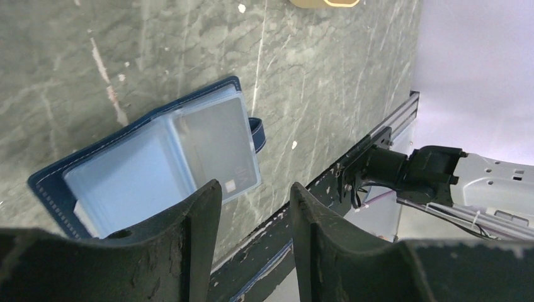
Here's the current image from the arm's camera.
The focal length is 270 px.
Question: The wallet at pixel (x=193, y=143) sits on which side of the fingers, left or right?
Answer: Left

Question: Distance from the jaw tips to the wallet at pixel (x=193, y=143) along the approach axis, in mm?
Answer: 54 millimetres

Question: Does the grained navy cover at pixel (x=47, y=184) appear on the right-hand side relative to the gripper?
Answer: No

